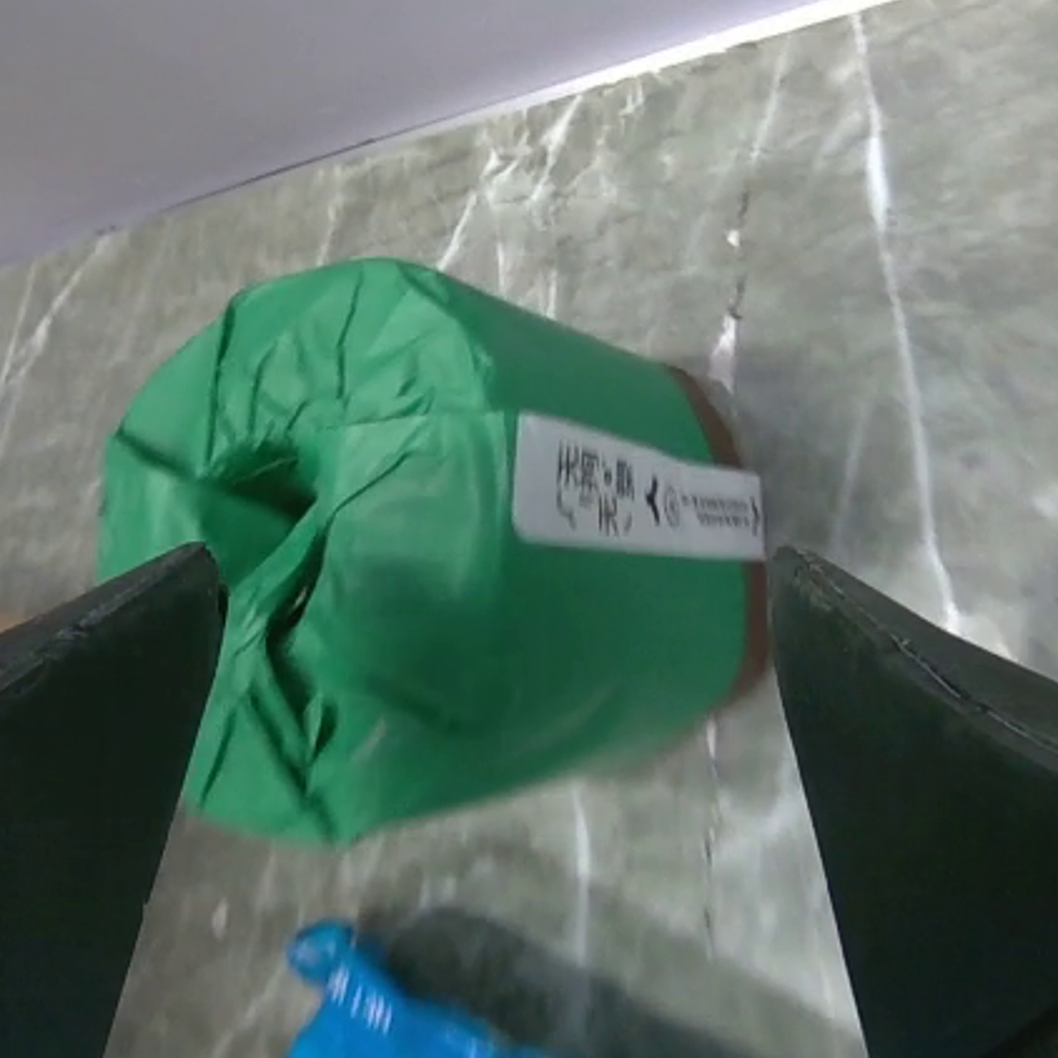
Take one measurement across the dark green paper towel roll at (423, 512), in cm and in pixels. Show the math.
Real size ≈ 9.8 cm
Endpoints: (351, 263), (505, 790)
Size in pixels = √((505 − 351)² + (790 − 263)²) = 549 px
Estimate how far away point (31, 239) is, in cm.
49.0
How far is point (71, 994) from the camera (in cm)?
10.2
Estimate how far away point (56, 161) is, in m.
0.407
